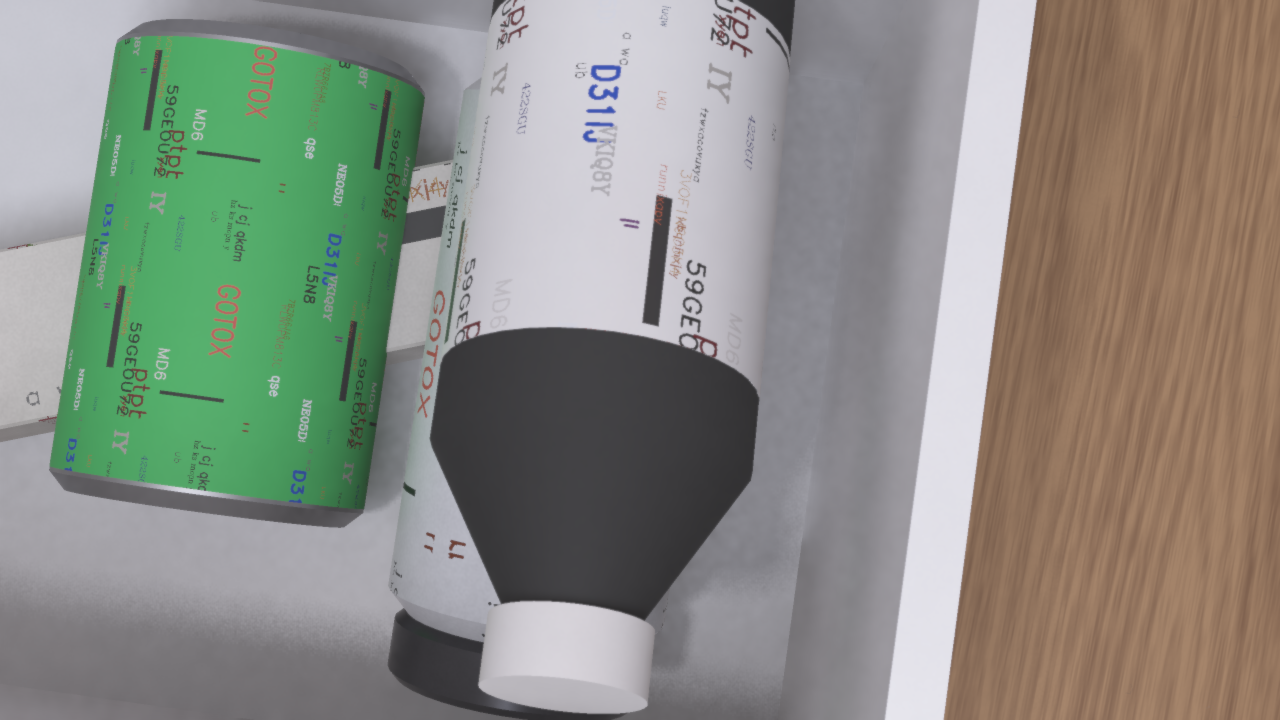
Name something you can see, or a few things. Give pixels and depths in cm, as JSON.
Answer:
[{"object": "bottle", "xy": [608, 321], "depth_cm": 36.8}]

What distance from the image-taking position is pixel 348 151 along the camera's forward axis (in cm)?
48.5

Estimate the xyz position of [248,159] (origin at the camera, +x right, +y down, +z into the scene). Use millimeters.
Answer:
(-87, -45, 475)

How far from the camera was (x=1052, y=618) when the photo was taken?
0.55 metres

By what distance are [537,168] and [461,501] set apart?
0.201 ft

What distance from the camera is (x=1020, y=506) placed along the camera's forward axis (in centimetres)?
54.7

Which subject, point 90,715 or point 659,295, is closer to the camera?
point 659,295

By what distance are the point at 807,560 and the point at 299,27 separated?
0.621 ft

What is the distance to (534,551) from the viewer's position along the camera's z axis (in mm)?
369

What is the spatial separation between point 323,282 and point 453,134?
8.2cm

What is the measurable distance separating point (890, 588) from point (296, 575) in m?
0.24

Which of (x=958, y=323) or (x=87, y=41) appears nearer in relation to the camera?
(x=958, y=323)

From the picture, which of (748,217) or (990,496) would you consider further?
(990,496)

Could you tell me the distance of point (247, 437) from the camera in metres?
0.47

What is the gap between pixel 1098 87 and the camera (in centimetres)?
55.4

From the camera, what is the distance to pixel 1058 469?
0.55 meters

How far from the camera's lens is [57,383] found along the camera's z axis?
0.51m

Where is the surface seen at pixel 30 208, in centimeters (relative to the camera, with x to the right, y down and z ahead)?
(-15.7, -3.9, 54.9)
